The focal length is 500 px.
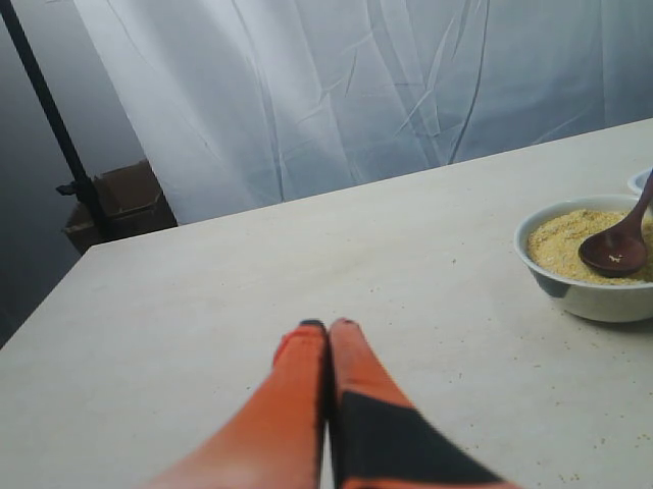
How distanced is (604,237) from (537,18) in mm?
456

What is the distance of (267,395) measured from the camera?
0.082 metres

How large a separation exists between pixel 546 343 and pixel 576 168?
303mm

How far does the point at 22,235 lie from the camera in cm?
104.7

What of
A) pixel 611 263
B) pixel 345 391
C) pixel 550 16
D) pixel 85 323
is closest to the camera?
pixel 345 391

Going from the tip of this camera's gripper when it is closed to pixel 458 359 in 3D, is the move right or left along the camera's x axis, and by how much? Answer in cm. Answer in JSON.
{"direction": "right", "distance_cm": 9.8}

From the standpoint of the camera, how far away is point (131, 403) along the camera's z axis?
42.5 cm

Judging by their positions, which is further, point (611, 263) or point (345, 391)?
point (611, 263)

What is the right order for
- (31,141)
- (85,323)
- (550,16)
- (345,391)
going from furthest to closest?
1. (31,141)
2. (550,16)
3. (85,323)
4. (345,391)

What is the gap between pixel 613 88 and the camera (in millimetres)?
754

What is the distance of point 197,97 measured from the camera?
2.520ft

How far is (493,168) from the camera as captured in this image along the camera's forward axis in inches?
25.66

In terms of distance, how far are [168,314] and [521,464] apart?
14.67 inches

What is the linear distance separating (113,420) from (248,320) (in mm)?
140

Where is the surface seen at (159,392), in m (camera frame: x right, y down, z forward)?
(-0.140, 0.144, 0.428)

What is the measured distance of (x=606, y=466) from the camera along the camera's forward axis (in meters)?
0.278

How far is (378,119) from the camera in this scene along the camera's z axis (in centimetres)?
78.2

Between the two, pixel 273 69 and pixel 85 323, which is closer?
pixel 85 323

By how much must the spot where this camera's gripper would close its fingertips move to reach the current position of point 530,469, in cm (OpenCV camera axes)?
(11.5, 10.9, 16.9)

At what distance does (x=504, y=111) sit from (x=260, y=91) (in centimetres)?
37.4

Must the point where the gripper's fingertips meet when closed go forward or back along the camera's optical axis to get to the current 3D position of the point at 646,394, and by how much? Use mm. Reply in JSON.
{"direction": "forward", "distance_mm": 190}

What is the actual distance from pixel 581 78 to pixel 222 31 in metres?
0.529

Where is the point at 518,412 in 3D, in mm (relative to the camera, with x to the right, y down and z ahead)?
(124, 121, 323)

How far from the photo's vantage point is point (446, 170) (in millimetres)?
684

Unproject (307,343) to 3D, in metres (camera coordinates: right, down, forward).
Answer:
(-0.004, 0.026, 0.105)

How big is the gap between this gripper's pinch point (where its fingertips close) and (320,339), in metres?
0.013

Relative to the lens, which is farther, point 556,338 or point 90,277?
point 90,277
